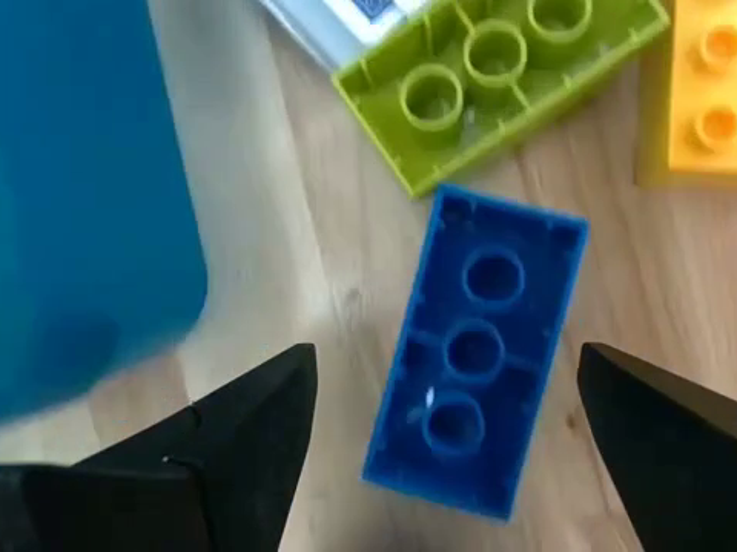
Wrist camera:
<question>what's the real distance pixel column 326, row 247 to pixel column 435, row 261</question>
<answer>35 millimetres.</answer>
<question>What depth would a depth sensor at the camera report for pixel column 435, row 261?</question>
<answer>105 millimetres.</answer>
<question>Can you measure pixel column 435, row 492 to pixel column 591, row 158?</question>
<answer>86 millimetres.</answer>
